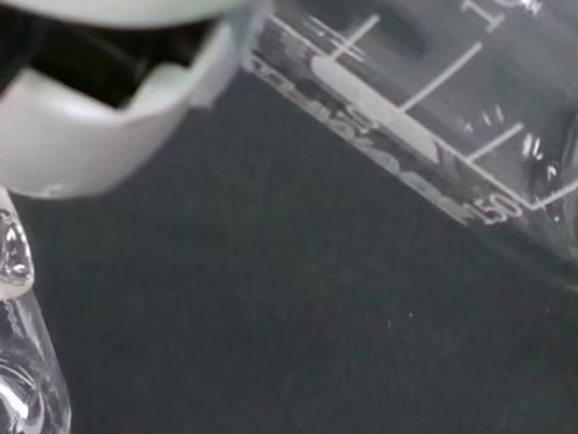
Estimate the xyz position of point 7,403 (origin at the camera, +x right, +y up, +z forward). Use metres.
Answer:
(-0.077, -0.051, 0.273)

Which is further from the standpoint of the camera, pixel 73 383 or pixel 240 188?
pixel 240 188

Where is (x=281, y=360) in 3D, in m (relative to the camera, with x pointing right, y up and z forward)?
(-0.002, -0.041, 0.286)

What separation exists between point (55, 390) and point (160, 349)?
32 millimetres

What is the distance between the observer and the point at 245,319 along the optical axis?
0.294 metres

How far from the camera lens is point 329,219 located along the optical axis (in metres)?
0.318

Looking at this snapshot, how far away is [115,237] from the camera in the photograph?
1.030 feet

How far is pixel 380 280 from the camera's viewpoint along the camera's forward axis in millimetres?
303

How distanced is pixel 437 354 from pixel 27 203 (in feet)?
0.455

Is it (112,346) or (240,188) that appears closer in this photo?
(112,346)

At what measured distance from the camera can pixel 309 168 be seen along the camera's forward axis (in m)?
0.332

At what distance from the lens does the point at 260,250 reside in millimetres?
310

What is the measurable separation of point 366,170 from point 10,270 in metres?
0.159

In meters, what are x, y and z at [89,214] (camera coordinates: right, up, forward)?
(-0.064, 0.001, 0.320)

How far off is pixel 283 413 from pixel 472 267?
0.245 ft

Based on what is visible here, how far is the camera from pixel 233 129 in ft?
1.127

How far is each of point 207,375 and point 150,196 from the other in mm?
70

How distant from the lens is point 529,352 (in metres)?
0.287

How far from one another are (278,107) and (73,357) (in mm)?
117

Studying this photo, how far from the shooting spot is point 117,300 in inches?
11.76

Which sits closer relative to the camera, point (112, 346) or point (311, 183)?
point (112, 346)
